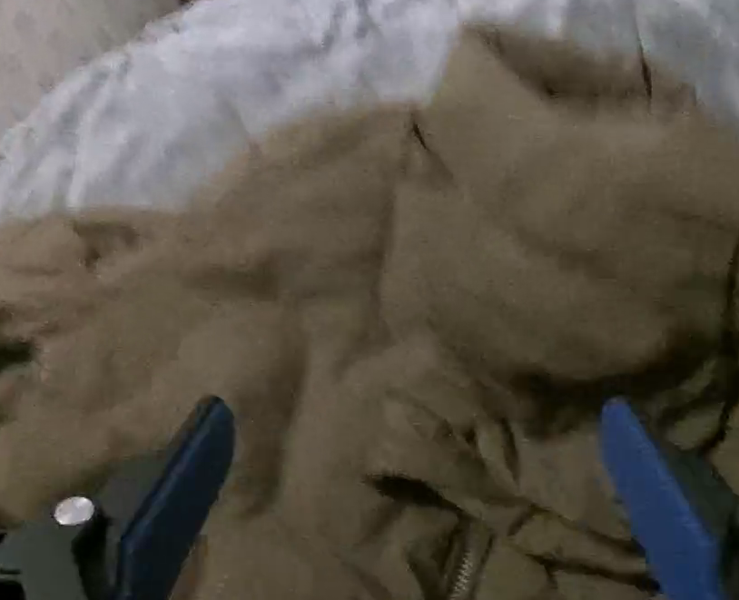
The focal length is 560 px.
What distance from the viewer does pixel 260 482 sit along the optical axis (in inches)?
7.96

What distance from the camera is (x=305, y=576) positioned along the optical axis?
180 mm

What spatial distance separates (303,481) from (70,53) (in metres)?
1.773

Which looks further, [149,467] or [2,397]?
[2,397]

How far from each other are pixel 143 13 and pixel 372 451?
1991mm

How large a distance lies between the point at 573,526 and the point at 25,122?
0.864m

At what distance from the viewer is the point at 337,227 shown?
0.286m

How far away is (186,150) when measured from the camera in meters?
0.483

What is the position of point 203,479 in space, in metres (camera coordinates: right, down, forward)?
(-0.030, 0.033, 0.096)

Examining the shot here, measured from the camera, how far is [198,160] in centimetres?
46.6

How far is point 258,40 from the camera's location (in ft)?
2.216

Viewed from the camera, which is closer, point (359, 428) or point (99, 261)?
point (359, 428)

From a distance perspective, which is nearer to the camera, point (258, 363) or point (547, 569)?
point (547, 569)

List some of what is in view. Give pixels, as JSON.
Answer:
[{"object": "jacket", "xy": [550, 303]}]

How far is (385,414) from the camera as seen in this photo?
20.1 centimetres

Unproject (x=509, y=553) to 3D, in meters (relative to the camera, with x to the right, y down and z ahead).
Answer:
(0.045, 0.086, 0.171)

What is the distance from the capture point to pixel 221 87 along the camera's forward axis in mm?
572

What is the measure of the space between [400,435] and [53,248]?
257 millimetres
